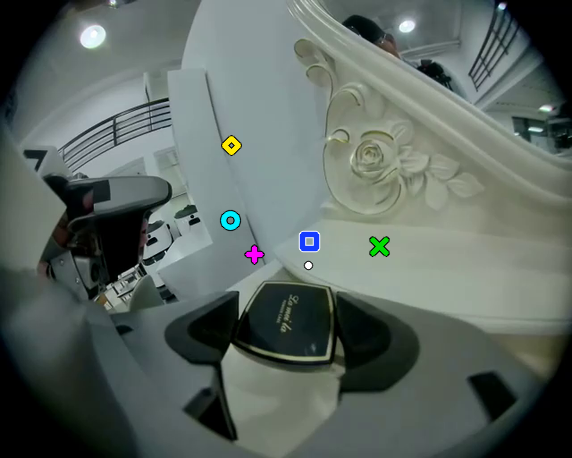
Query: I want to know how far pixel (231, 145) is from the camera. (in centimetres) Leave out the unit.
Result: 58.1
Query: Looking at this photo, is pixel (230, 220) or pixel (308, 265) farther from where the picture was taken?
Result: pixel (230, 220)
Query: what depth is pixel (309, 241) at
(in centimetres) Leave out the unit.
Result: 19.4
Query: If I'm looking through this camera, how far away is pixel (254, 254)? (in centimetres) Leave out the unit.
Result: 83.5
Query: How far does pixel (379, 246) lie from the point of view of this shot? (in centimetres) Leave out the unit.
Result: 13.4
